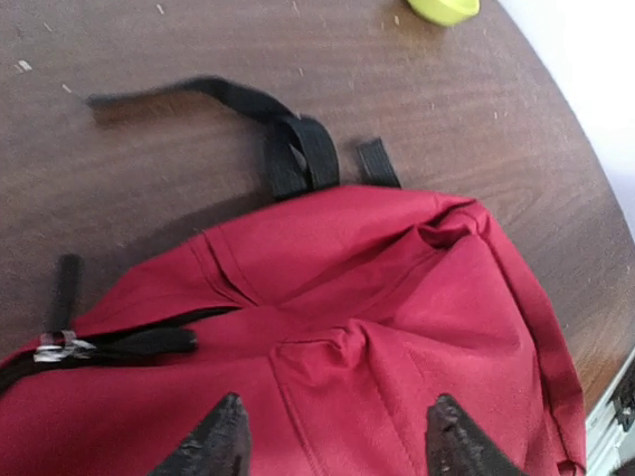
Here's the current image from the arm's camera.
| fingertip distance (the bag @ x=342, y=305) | 110mm |
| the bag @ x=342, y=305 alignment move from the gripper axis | right by 2mm, down by 40mm |
